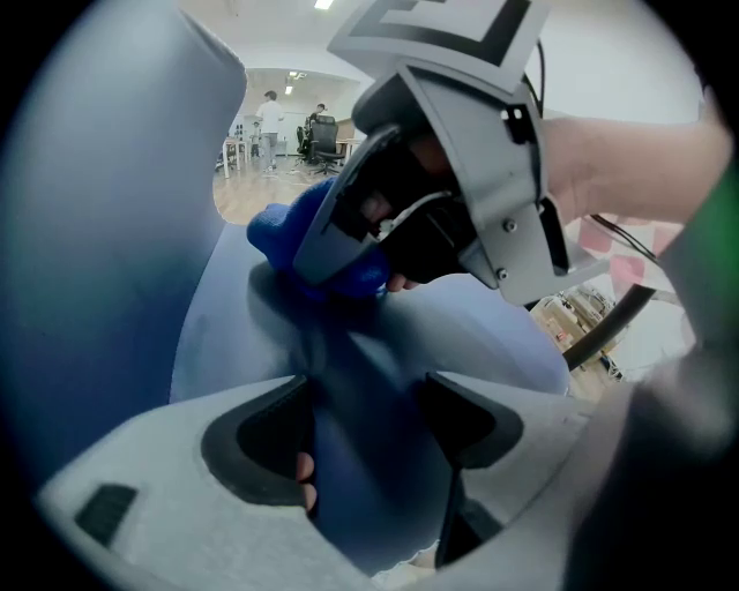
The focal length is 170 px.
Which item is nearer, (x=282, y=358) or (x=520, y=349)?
(x=282, y=358)

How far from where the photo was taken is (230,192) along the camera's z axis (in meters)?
1.654

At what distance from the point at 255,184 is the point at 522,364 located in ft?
10.015

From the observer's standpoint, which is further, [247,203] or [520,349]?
[247,203]

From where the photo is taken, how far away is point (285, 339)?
0.338 ft

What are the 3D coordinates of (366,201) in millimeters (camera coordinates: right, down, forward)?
(-2, -38, 69)

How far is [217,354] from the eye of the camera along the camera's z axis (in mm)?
91

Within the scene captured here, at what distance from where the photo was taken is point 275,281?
0.499ft

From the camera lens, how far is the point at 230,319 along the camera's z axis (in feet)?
0.374

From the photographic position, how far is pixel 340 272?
10.3 centimetres

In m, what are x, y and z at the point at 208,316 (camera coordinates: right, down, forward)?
(-0.129, 0.020, 0.109)

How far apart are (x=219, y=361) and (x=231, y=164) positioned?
555.4 centimetres

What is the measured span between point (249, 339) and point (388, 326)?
0.094m

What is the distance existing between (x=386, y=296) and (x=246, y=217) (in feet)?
5.079

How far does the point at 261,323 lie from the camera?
0.348 feet

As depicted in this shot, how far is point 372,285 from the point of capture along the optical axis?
0.122 meters

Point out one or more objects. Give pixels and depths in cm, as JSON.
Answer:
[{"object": "seat", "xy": [231, 335], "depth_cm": 9.9}]

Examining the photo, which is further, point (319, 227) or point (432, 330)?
point (432, 330)
